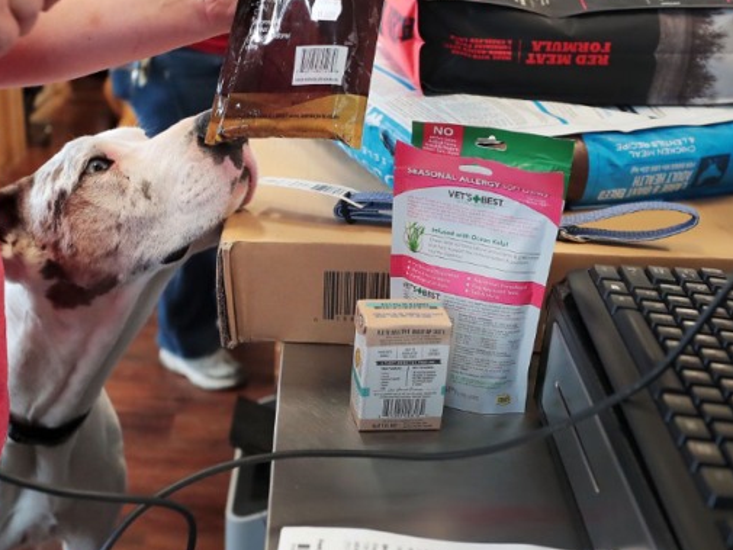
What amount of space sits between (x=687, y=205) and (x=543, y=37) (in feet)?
0.73

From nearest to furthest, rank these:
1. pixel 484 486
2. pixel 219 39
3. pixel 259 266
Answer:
pixel 484 486, pixel 259 266, pixel 219 39

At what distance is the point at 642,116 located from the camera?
38.3 inches

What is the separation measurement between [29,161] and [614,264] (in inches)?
136

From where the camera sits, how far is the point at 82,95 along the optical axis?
5037 millimetres

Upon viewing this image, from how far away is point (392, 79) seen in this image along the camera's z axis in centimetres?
104

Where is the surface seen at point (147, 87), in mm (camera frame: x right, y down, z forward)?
(-425, -361, 1848)

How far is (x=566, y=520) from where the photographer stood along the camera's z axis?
602mm

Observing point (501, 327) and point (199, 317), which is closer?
point (501, 327)

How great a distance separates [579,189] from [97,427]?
1.94ft

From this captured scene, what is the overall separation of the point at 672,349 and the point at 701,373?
0.07 ft

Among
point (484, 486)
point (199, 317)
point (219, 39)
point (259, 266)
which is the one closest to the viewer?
point (484, 486)

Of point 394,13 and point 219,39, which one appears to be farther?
point 219,39

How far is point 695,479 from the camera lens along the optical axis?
473 mm

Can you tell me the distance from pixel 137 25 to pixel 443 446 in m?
0.44

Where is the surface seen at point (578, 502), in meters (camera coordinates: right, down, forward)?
(0.14, 0.15, 0.60)

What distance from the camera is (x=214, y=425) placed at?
2122mm

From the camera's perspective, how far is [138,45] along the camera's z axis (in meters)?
0.84

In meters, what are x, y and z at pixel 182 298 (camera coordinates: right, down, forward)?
(-0.44, 0.06, 2.24)

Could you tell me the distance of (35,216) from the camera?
34.4 inches

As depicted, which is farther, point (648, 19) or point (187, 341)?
point (187, 341)

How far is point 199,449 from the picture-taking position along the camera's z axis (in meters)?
2.04

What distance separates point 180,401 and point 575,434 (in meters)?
1.71
